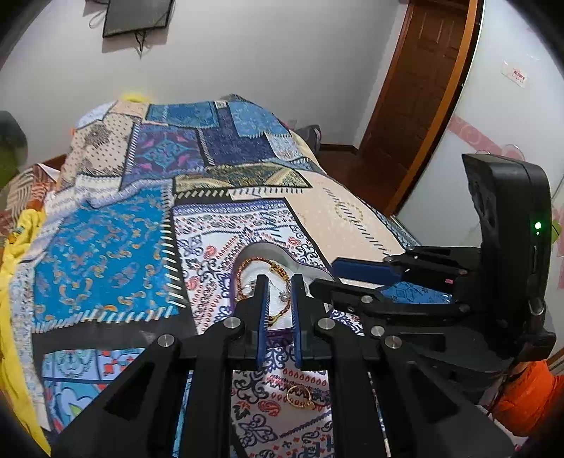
Quick one: how much further out is the point at [289, 97] than the point at [218, 63], in cm? Answer: 43.3
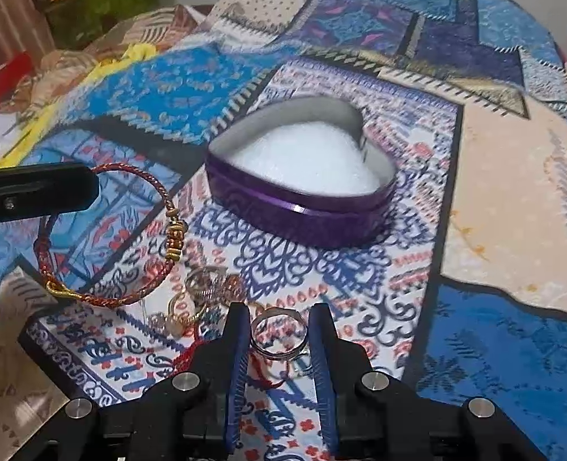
Quick one: how much further out is the point at [155, 5] than the point at [423, 20], in cm? Answer: 94.1
